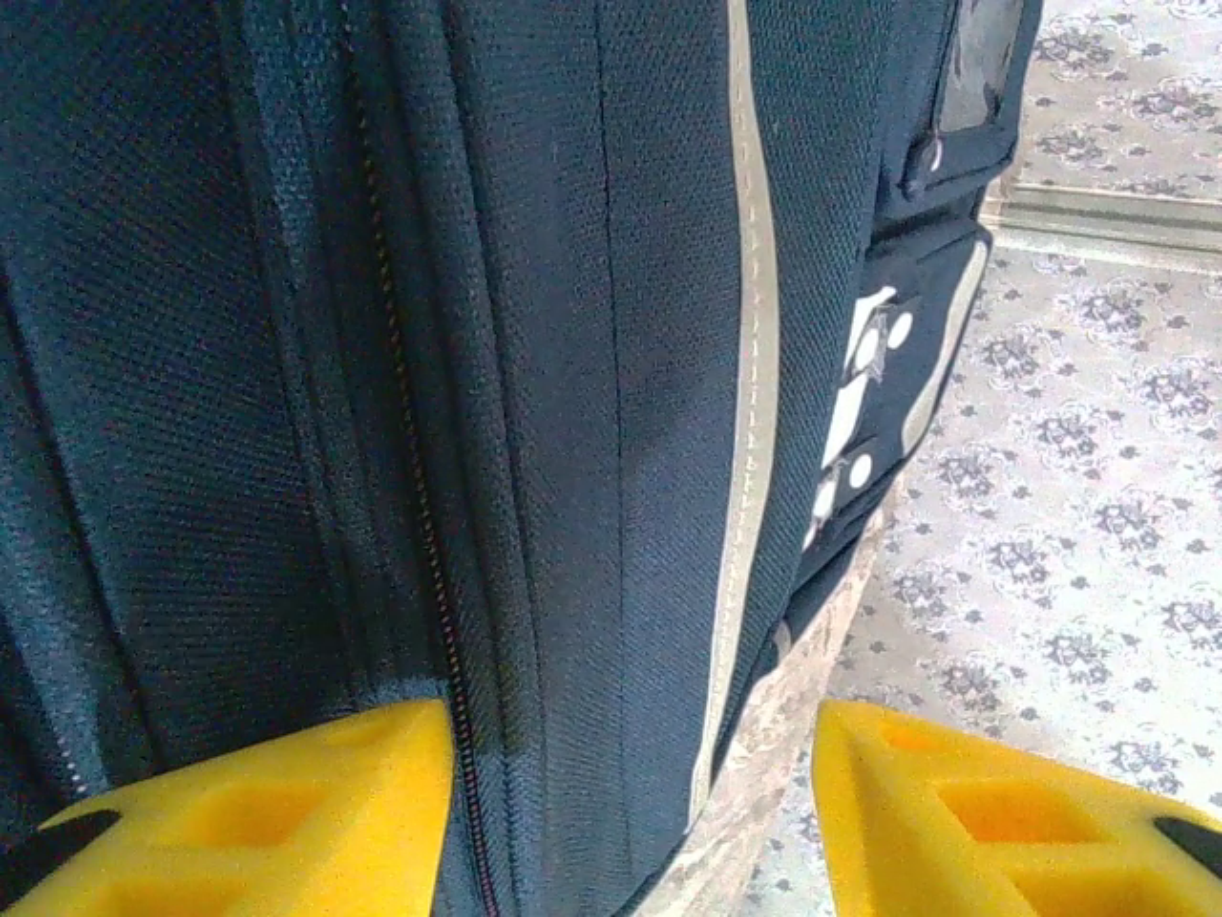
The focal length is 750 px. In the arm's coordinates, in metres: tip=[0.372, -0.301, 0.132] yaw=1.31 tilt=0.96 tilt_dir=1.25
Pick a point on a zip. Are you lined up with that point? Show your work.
Zip: pixel (461, 698)
Spot straight below the gripper: (525, 682)
Error right in the picture ≈ -0.007 m
Error up in the picture ≈ -0.001 m
Picture right, in the arm's axes = (cos(yaw), sin(yaw)) = (cos(1.31), sin(1.31)) = (0.258, 0.966)
Picture up, in the arm's axes = (-sin(yaw), cos(yaw)) = (-0.966, 0.258)
Move = error right × picture right + error up × picture up = -0.007 × (0.258, 0.966) + (-0.001) × (-0.966, 0.258) = (-0.001, -0.007) m
Target = tip + move = (0.372, -0.301) + (-0.001, -0.007) = (0.371, -0.308) m
Length of the move = √((-0.001)² + (-0.007)²) = 0.007 m
Lined up (within 0.02 m)? 0.007 < 0.02, so yes
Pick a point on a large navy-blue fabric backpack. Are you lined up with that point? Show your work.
Large navy-blue fabric backpack: pixel (482, 354)
Spot straight below the gripper: (525, 682)
Error right in the picture ≈ 0.000 m
Error up in the picture ≈ 0.047 m
Picture right, in the arm's axes = (cos(yaw), sin(yaw)) = (cos(1.31), sin(1.31)) = (0.258, 0.966)
Picture up, in the arm's axes = (-sin(yaw), cos(yaw)) = (-0.966, 0.258)
Move = error right × picture right + error up × picture up = 0.000 × (0.258, 0.966) + 0.047 × (-0.966, 0.258) = (-0.045, 0.012) m
Target = tip + move = (0.372, -0.301) + (-0.045, 0.012) = (0.327, -0.289) m
Length of the move = √((-0.045)² + 0.012²) = 0.047 m
Lined up (within 0.02 m)? 0.047 ≥ 0.02, so no
